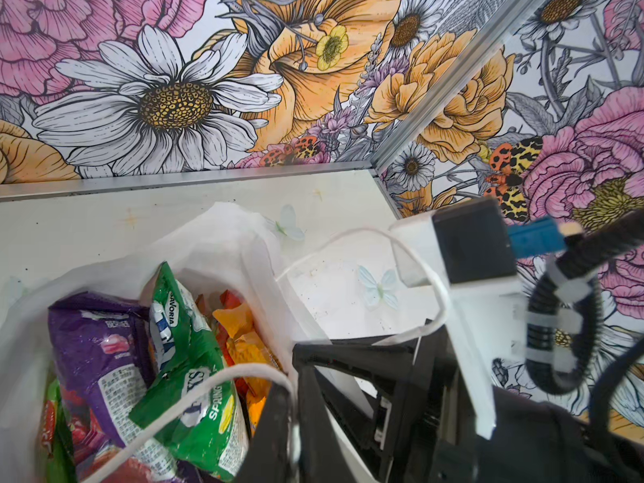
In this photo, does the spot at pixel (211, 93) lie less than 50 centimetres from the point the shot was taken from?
yes
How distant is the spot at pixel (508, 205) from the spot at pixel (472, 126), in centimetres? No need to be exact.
My estimate is 18 centimetres.
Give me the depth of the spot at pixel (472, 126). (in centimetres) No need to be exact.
I'd say 63 centimetres.
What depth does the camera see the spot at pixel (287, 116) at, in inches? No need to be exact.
Its depth is about 20 inches.
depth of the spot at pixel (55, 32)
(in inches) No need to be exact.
The spot at pixel (55, 32) sits about 10 inches away.
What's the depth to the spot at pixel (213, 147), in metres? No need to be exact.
Estimated at 0.48 metres.
